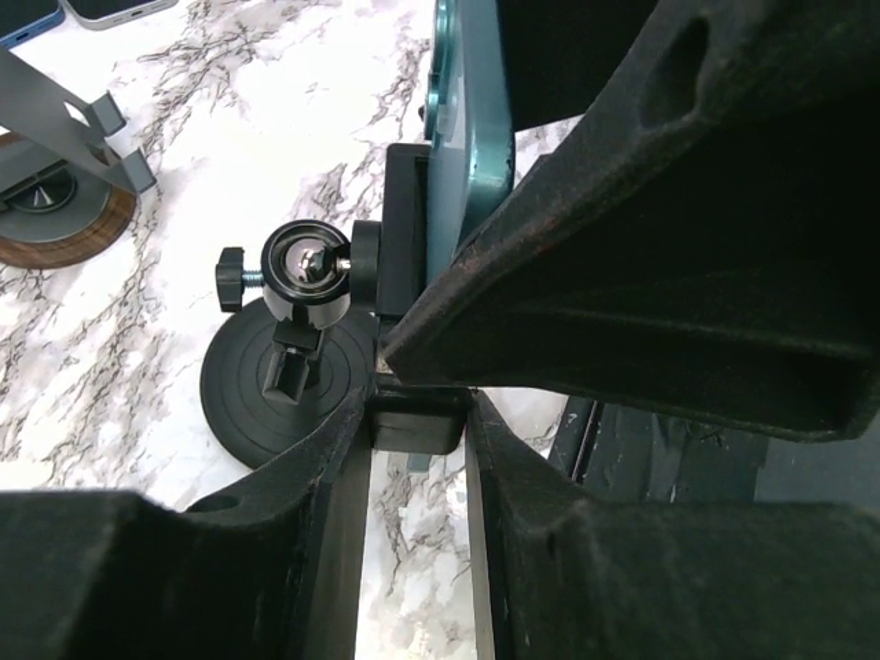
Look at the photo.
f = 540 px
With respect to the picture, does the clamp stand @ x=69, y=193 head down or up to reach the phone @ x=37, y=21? Up
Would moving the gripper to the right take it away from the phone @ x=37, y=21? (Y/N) Y
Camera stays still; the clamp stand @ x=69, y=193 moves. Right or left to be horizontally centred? Right
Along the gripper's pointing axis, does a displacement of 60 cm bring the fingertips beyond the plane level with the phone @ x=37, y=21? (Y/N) Y
